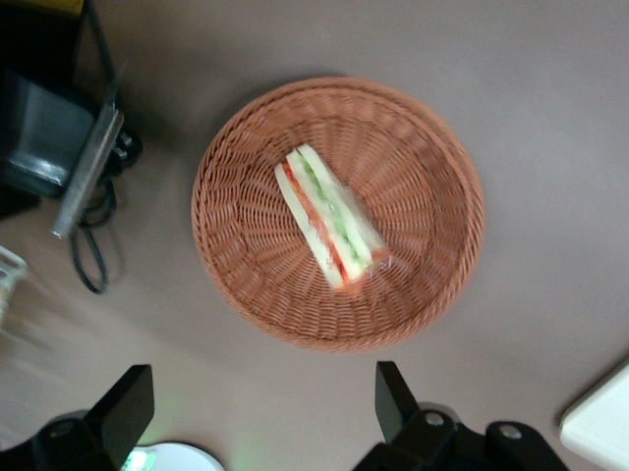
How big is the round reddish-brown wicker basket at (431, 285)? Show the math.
Actual span: about 29.0 cm
Opposite edges: (207, 149), (467, 279)
Span in pixels = sqrt((467 - 207)^2 + (279 - 149)^2) = 291 px
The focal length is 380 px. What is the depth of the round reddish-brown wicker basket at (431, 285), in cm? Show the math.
Depth = focal length * actual span / span in pixels = 380 * 29.0 / 291 = 37.9 cm
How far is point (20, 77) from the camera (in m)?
0.32
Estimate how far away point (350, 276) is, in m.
0.31
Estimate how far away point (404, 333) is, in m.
0.42
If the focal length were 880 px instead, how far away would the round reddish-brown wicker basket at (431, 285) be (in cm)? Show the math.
Depth = focal length * actual span / span in pixels = 880 * 29.0 / 291 = 87.7 cm
